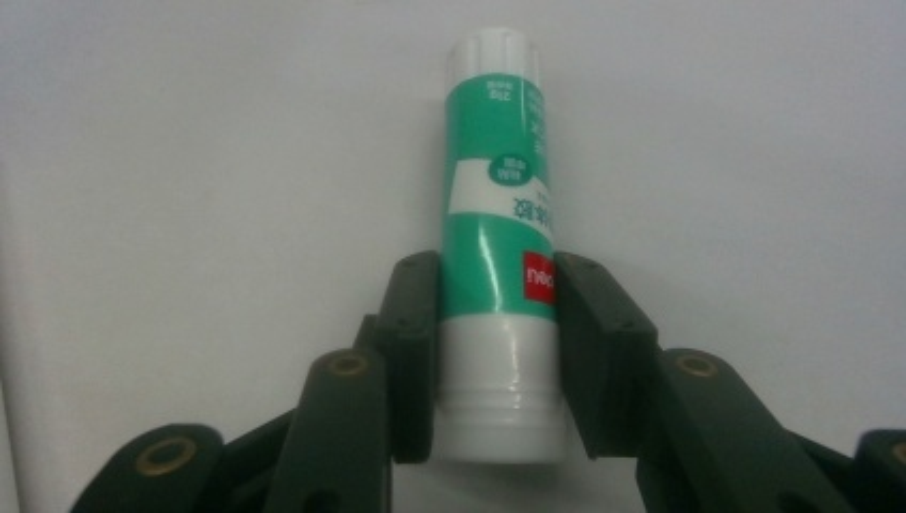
The true width of the glue stick @ (498, 385) is 19 mm.
The glue stick @ (498, 385) sits 74 mm from the camera.
The length of the glue stick @ (498, 385) is about 82 mm.
